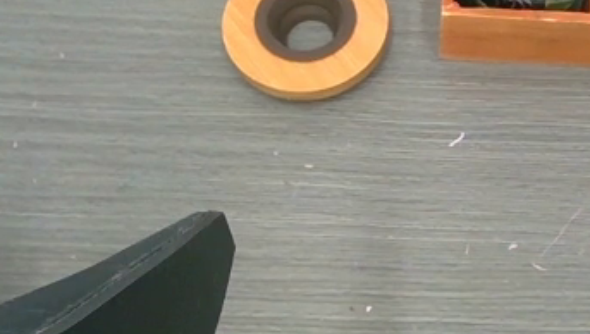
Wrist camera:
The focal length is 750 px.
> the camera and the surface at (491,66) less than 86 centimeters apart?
yes
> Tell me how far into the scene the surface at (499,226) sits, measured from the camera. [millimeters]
approximately 411 millimeters
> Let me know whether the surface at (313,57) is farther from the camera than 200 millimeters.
yes
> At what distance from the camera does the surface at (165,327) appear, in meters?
approximately 0.127 meters
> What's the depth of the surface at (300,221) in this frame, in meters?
approximately 0.431 meters
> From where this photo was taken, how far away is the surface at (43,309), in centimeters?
approximately 10.3 centimeters
